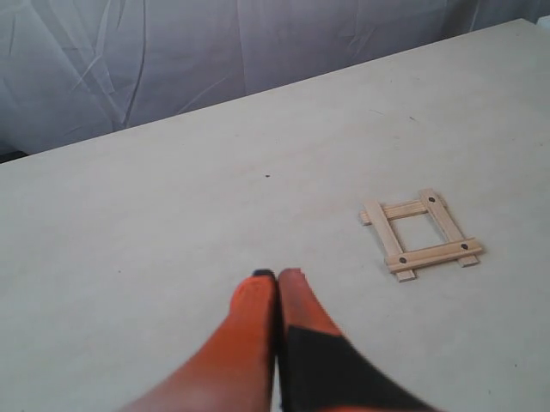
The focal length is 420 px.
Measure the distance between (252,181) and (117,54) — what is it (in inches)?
13.94

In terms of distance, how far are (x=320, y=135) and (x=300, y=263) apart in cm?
23.9

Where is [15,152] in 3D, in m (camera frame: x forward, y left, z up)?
(0.776, 0.469, 0.063)

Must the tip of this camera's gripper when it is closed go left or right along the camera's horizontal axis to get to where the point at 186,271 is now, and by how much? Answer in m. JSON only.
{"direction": "left", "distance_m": 0.100}

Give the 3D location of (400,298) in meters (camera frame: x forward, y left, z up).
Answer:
(0.450, -0.135, -0.118)

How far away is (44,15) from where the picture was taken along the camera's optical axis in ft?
2.105

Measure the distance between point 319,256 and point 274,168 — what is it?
0.519 feet

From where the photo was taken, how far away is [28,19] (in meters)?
0.637

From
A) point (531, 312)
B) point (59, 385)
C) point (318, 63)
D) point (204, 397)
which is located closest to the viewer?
point (204, 397)

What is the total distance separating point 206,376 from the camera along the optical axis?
6.8cm

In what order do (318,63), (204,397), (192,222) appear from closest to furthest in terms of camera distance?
(204,397) < (192,222) < (318,63)

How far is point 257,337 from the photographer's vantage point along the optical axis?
8.1cm

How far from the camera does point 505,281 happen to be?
1.517 feet

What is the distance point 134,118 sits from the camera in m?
0.822

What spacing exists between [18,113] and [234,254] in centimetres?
50.2

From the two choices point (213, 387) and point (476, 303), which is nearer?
point (213, 387)

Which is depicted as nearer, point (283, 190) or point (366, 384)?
point (366, 384)

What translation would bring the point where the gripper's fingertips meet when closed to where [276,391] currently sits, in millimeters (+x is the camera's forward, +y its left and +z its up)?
(261, -1, -151)

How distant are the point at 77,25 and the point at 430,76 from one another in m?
0.598

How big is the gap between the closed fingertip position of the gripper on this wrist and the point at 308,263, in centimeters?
36.8

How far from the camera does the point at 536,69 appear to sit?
77.8cm

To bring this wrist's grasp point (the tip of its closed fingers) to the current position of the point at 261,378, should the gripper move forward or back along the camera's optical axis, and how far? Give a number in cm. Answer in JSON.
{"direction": "back", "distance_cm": 5.2}

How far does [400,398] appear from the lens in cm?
6.2

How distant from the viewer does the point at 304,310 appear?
0.300ft

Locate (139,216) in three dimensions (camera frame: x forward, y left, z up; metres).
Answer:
(0.534, 0.169, -0.038)

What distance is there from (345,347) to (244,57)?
0.802 meters

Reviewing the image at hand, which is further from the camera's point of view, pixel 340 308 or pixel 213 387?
pixel 340 308
